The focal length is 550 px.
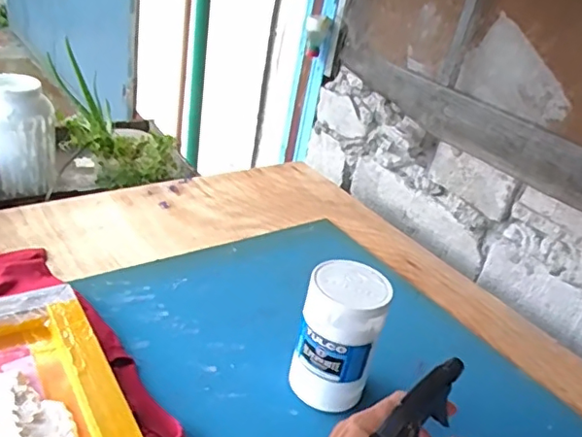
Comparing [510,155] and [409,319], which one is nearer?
[409,319]

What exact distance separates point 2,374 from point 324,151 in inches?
40.59

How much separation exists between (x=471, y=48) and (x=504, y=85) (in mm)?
120

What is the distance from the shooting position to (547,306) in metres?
1.053

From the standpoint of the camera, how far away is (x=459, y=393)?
2.425 feet

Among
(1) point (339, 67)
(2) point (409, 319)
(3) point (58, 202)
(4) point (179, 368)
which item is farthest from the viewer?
(1) point (339, 67)

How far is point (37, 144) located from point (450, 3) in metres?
0.913

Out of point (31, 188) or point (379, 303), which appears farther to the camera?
point (31, 188)

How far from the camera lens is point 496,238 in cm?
113.4

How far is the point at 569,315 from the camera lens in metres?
1.024

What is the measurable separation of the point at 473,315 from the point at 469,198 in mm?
303

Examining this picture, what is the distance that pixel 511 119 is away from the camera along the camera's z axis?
1.070 meters

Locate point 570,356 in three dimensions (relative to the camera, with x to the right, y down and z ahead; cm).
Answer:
(42.7, 21.3, 88.5)

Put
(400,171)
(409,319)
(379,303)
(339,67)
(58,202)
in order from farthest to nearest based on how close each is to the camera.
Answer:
1. (339,67)
2. (400,171)
3. (58,202)
4. (409,319)
5. (379,303)

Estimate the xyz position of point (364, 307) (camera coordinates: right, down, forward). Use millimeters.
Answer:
(81, 99, 618)

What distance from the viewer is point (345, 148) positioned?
142.4 centimetres

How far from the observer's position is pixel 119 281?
2.791 feet

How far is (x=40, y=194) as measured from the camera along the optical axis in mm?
1131

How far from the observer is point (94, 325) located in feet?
2.382

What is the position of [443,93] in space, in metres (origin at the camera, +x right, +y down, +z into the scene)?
(0.309, -0.255, 1.168)

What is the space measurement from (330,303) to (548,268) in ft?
1.945

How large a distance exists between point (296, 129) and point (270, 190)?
1.464 feet

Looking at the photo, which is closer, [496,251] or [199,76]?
[496,251]
